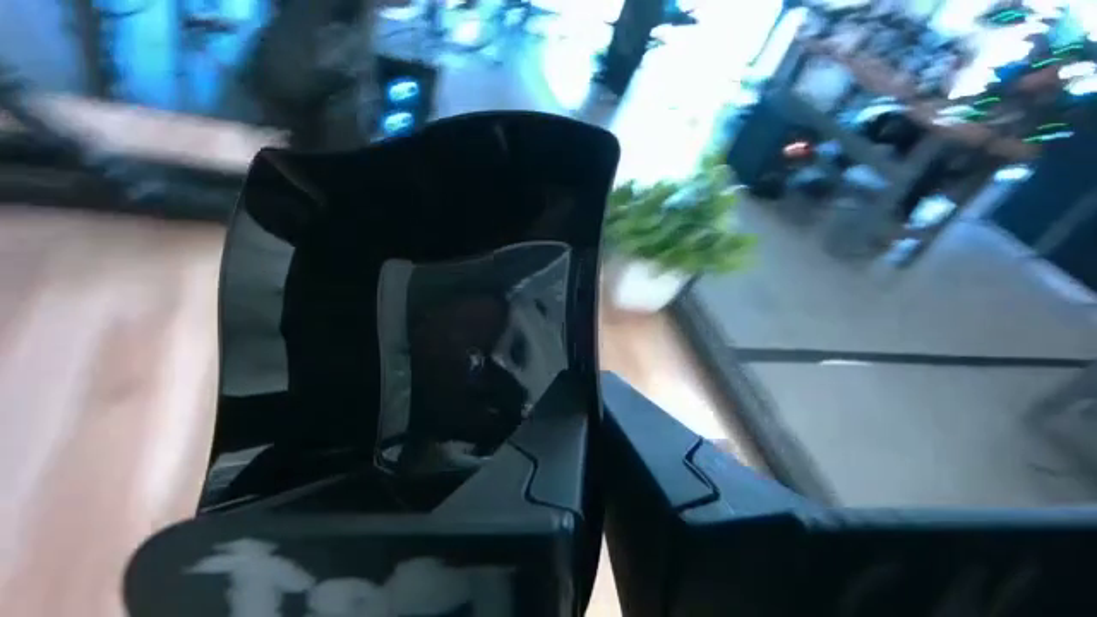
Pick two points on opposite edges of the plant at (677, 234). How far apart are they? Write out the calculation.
True size ~ 9.3 cm
Edge pixels: (659, 181), (692, 275)
Apparent size = sqrt((692 - 659)**2 + (275 - 181)**2) = 100 px
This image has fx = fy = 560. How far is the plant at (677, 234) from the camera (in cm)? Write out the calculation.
Depth = focal length * true size / apparent size = 560 * 9.3 / 100 = 52.1 cm
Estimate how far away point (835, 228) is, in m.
3.426
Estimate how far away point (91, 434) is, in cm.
31.8
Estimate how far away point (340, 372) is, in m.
0.134
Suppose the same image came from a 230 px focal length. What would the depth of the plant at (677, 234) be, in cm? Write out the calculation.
Depth = focal length * true size / apparent size = 230 * 9.3 / 100 = 21.4 cm
